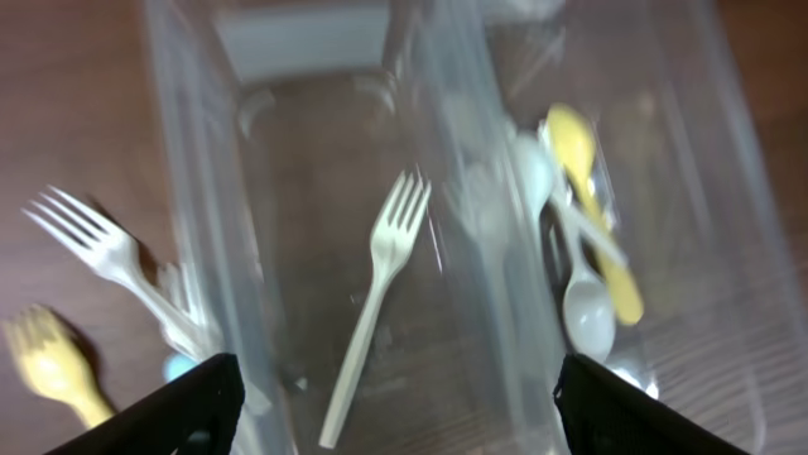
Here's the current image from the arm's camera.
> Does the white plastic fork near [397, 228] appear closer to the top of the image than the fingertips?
yes
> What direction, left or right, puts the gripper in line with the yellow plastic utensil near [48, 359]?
left
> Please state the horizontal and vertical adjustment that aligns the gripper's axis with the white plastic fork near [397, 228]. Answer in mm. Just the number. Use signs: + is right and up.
[-5, -46]
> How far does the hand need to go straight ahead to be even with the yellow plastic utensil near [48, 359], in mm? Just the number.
96
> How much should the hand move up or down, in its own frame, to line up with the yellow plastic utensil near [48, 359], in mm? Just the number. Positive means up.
-89
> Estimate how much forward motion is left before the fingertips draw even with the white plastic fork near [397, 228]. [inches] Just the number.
6.7
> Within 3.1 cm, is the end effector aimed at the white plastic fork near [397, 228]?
no
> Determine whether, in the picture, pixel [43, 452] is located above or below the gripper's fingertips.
below
